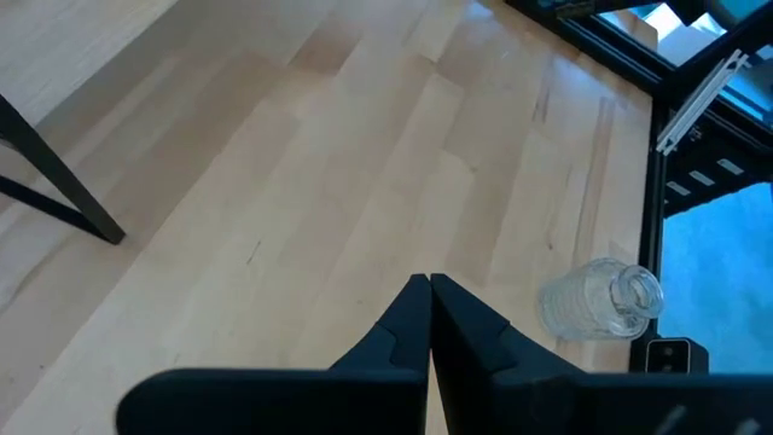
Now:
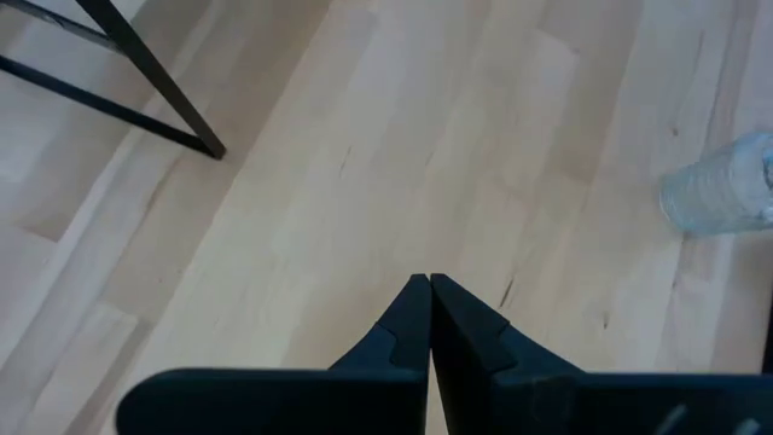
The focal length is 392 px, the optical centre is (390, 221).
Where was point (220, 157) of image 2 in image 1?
[117, 242]
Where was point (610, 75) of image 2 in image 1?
[500, 193]
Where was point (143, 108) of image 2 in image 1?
[30, 184]
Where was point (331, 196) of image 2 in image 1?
[234, 288]
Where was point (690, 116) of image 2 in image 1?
[561, 234]
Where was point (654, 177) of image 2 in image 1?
[533, 285]
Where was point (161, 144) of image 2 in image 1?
[50, 222]
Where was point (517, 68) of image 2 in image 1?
[422, 180]
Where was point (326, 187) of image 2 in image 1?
[230, 279]
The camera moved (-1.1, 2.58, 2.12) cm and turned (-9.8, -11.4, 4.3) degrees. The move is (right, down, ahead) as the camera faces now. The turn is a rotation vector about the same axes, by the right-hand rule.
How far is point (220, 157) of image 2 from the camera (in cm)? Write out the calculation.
Same point in image 1: (117, 242)
Lens distortion: small
With the camera's turn undone = (117, 242) rotated by (9.8, 11.4, -4.3) degrees = (219, 192)
Shift in y = 192 - 157 = 35 px
Pixels from centre = 192 - 221 = -29 px
Depth = (focal length · move down - pixels from centre · move ahead) / shift = (392 · 2.58 - (-29) · 2.12) / 35 = (1011.36 - (-61.48)) / 35 = 1072.84 / 35 = 30.7 cm
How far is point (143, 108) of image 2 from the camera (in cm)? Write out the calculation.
Same point in image 1: (30, 184)
Lens distortion: small
With the camera's turn undone = (30, 184) rotated by (9.8, 11.4, -4.3) degrees = (143, 146)
Shift in y = 146 - 108 = 38 px
Pixels from centre = 146 - 221 = -75 px
Depth = (focal length · move down - pixels from centre · move ahead) / shift = (392 · 2.58 - (-75) · 2.12) / 38 = (1011.36 - (-159)) / 38 = 1170.36 / 38 = 30.8 cm
